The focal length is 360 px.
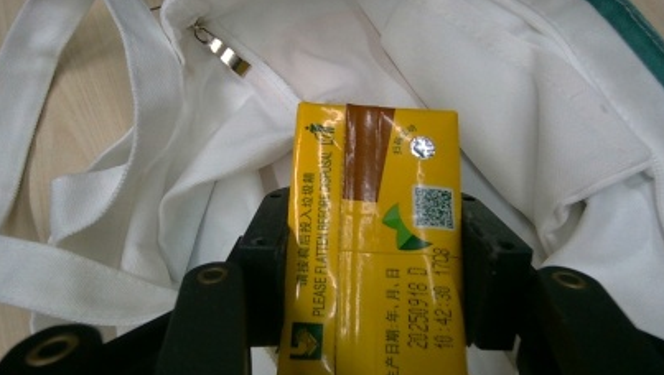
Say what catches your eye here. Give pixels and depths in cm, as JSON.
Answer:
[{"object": "white tote bag", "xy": [511, 96], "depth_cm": 17.6}, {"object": "yellow drink carton", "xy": [376, 237], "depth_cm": 6.9}]

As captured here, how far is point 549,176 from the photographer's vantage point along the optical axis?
0.490 ft

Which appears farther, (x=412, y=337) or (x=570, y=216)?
(x=570, y=216)

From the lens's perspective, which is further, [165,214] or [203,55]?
[203,55]

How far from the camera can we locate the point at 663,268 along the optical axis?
144mm

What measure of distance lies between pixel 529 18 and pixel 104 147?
23.6 cm

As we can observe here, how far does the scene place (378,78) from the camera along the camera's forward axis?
200mm

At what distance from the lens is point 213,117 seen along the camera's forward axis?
0.607ft

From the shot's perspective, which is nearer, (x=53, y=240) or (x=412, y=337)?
(x=412, y=337)

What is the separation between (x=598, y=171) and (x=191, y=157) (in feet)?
0.568

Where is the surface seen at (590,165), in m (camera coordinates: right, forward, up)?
(0.102, 0.140, 0.009)

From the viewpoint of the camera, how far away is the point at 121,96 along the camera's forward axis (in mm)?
208

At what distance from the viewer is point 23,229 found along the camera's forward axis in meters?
0.185

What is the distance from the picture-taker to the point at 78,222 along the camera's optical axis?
13.7 cm

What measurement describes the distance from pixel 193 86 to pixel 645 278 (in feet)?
0.707

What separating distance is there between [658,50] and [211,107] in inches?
7.91

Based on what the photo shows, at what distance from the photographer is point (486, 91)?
17.8 cm

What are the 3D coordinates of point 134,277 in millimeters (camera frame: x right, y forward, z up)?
(-83, 150, -38)
